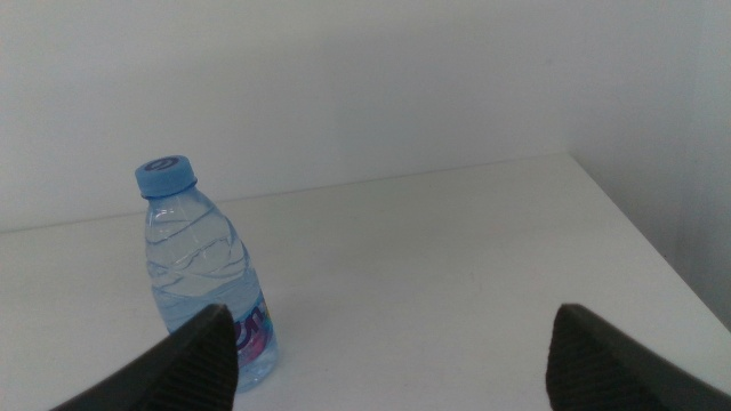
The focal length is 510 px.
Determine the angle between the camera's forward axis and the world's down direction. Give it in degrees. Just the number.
65
